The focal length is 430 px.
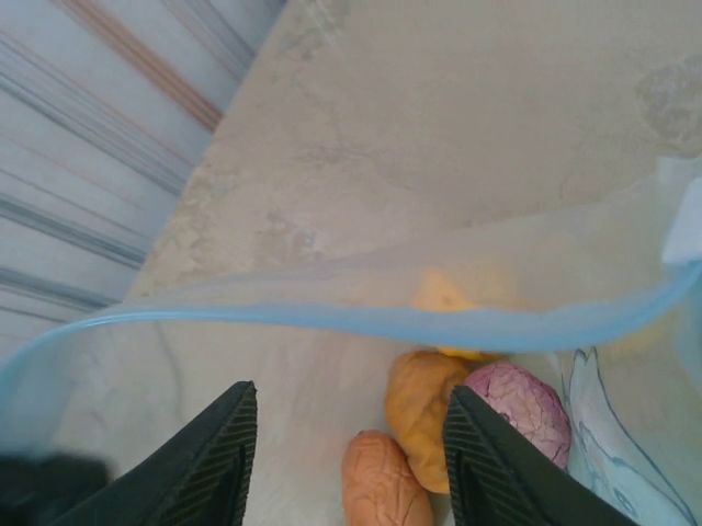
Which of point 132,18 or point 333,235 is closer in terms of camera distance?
point 333,235

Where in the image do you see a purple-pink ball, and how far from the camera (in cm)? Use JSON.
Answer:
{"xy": [518, 411], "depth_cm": 22.1}

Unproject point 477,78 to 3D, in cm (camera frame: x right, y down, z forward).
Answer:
(12.2, -17.2, 40.5)

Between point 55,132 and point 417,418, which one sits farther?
point 55,132

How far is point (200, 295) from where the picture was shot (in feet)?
1.541

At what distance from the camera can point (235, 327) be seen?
0.433m

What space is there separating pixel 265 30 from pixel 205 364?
1.627ft

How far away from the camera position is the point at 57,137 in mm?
475

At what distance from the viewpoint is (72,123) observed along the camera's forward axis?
0.482 meters

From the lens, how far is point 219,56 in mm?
599

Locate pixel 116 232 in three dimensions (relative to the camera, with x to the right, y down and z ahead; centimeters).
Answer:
(-30.1, -3.6, 55.8)

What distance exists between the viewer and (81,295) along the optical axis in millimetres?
546

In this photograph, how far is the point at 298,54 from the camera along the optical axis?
1.767 feet

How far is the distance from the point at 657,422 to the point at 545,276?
0.112 meters

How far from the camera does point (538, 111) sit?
0.366 metres

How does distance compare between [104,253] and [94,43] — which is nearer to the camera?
[94,43]

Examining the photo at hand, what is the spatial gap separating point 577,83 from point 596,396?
0.829 feet

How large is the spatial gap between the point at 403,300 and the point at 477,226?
0.087 m
